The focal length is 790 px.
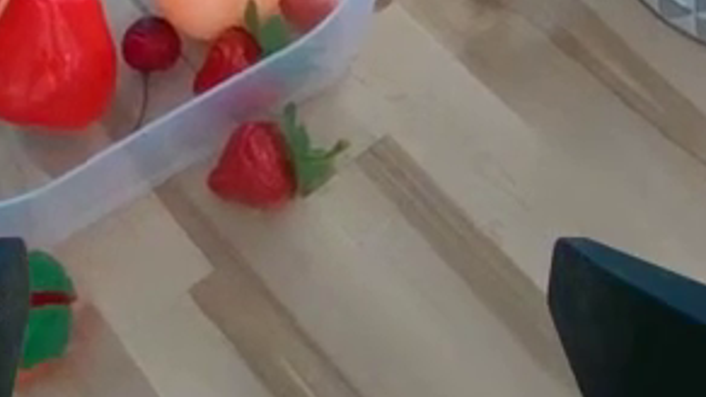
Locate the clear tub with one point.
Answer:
(76, 22)

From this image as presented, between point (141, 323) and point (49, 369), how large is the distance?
0.121ft

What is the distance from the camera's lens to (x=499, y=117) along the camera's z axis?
325 mm

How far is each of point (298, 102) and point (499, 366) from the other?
0.124 metres

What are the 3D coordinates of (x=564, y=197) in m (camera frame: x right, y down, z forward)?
(0.079, -0.001, 0.316)

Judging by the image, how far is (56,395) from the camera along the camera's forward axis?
278mm

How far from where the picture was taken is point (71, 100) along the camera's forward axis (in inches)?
10.83

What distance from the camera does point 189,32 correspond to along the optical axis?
308 mm

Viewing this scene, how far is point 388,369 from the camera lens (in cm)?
29.0

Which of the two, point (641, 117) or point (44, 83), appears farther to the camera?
point (641, 117)

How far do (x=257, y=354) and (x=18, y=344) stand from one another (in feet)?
0.637

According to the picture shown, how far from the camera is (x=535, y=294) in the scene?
0.303 meters

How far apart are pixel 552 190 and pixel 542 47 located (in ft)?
0.206

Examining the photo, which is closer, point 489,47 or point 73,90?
point 73,90

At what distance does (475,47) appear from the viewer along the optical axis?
33.5 cm

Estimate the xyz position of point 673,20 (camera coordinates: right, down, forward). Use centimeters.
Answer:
(12.9, -7.3, 33.8)

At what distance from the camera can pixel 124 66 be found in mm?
321

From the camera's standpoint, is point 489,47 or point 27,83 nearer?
point 27,83
